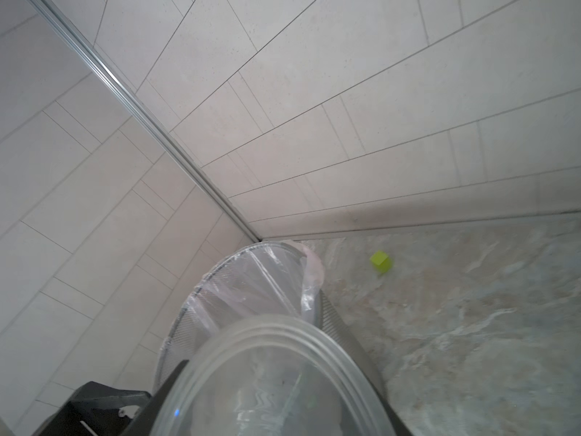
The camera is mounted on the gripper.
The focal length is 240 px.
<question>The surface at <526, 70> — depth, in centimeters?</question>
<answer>Around 36.5 cm.</answer>
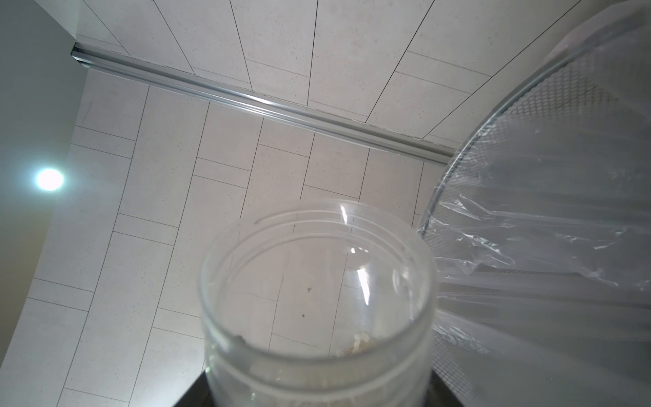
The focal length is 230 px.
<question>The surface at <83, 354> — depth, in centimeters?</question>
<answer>Around 47.1 cm.</answer>
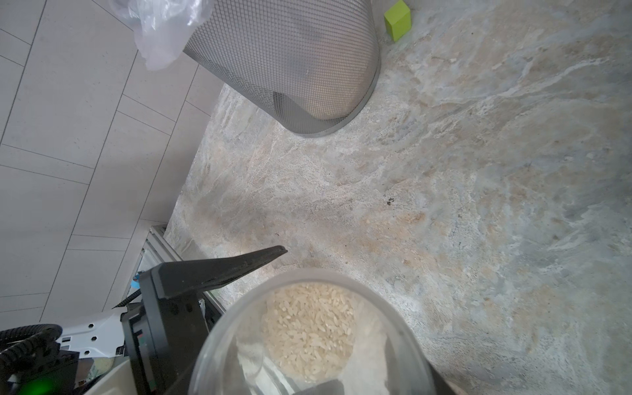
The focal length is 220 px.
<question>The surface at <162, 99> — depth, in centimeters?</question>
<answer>Around 56.8 cm.</answer>
